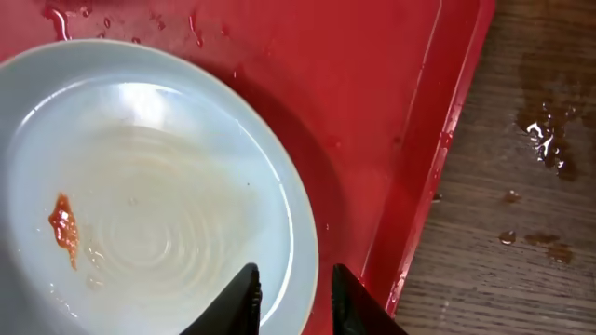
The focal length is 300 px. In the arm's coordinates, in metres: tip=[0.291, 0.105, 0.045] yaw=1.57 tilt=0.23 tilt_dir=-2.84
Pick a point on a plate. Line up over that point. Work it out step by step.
Plate: at (133, 136)
Going straight down, the gripper lands at: (302, 220)
Gap right in the picture ~ -0.082 m
Gap up in the picture ~ 0.038 m
Picture right, in the arm's axes = (cos(yaw), sin(yaw)) = (cos(1.57), sin(1.57)) = (0.001, 1.000)
Picture up, in the arm's axes = (-sin(yaw), cos(yaw)) = (-1.000, 0.001)
Move = gap right * picture right + gap up * picture up = -0.082 * (0.001, 1.000) + 0.038 * (-1.000, 0.001) = (-0.038, -0.082) m
Target = tip + move = (0.291, 0.105) + (-0.038, -0.082) = (0.253, 0.023) m
Distance to move = sqrt((-0.038)**2 + (-0.082)**2) = 0.090 m
Lined up to begin with (within 0.02 m)? 0.090 >= 0.02, so no
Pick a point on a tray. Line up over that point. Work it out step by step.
Tray: at (350, 70)
Going straight down, the gripper lands at: (302, 220)
Gap right in the picture ~ 0.020 m
Gap up in the picture ~ 0.068 m
Picture right, in the arm's axes = (cos(yaw), sin(yaw)) = (cos(1.57), sin(1.57)) = (0.001, 1.000)
Picture up, in the arm's axes = (-sin(yaw), cos(yaw)) = (-1.000, 0.001)
Move = gap right * picture right + gap up * picture up = 0.020 * (0.001, 1.000) + 0.068 * (-1.000, 0.001) = (-0.068, 0.020) m
Target = tip + move = (0.291, 0.105) + (-0.068, 0.020) = (0.223, 0.125) m
Distance to move = sqrt((-0.068)**2 + 0.020**2) = 0.071 m
Lined up to begin with (within 0.02 m)? 0.071 >= 0.02, so no
